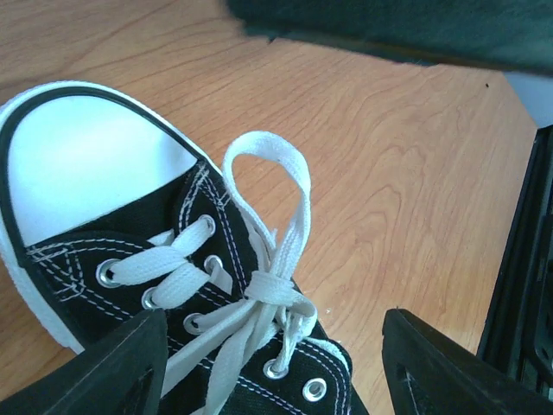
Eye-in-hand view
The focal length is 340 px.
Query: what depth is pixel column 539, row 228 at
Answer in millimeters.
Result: 375 mm
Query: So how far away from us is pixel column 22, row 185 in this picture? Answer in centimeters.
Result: 10.5 cm
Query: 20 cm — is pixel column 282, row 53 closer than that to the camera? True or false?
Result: false
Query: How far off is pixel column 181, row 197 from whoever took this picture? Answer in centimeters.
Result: 13.1 cm
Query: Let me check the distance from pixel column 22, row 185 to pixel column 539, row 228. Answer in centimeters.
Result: 46.6 cm
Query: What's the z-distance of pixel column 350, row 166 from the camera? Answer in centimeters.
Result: 24.4 cm
